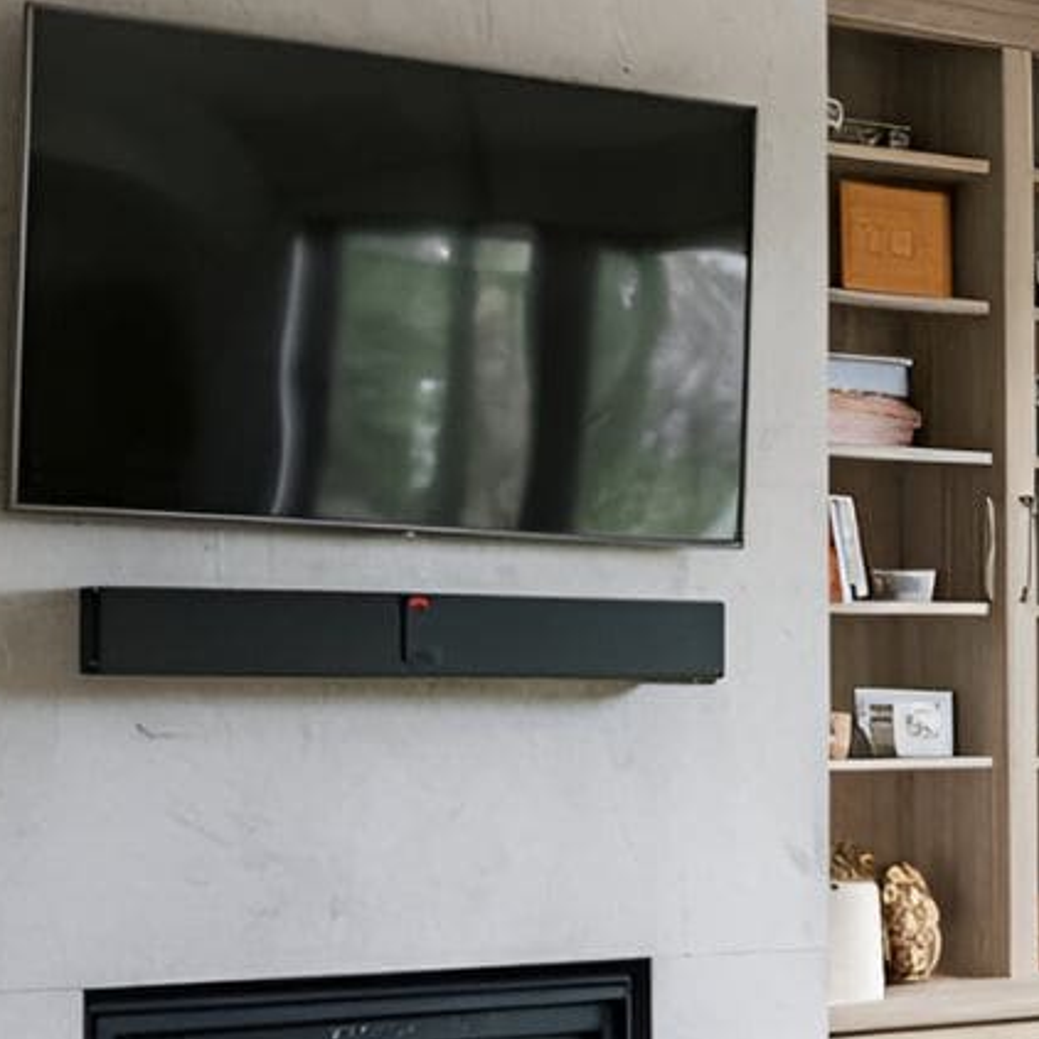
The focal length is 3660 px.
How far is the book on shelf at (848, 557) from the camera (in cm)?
696.5
